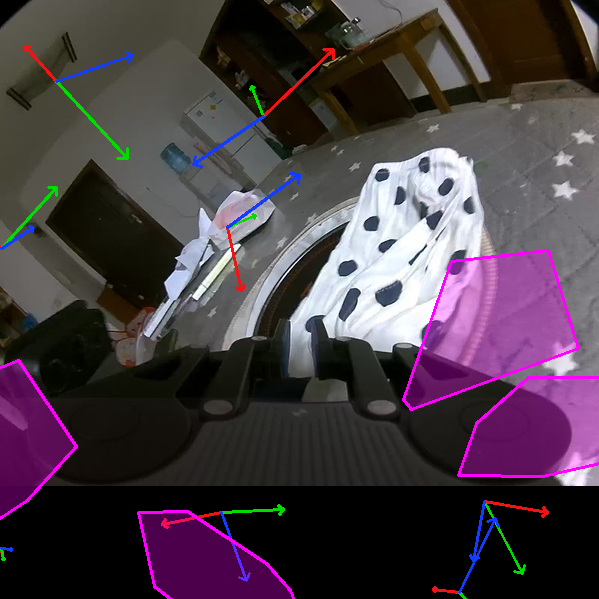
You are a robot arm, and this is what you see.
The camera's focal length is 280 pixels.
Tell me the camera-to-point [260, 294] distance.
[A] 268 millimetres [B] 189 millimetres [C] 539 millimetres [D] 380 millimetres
[D]
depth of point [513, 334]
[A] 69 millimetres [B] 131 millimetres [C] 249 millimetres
[B]
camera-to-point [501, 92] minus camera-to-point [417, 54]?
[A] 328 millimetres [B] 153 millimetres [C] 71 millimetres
[A]
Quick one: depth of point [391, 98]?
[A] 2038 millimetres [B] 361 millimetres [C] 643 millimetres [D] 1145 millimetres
[A]
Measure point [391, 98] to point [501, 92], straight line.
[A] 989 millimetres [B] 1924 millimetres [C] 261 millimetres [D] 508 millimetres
[A]
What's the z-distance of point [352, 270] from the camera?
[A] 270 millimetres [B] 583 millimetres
[A]
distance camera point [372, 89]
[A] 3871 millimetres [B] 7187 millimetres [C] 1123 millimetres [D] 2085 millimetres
[D]
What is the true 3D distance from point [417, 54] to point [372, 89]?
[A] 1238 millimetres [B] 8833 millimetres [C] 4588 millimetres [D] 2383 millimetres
[A]
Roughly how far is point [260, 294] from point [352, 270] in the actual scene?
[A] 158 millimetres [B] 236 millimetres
[A]
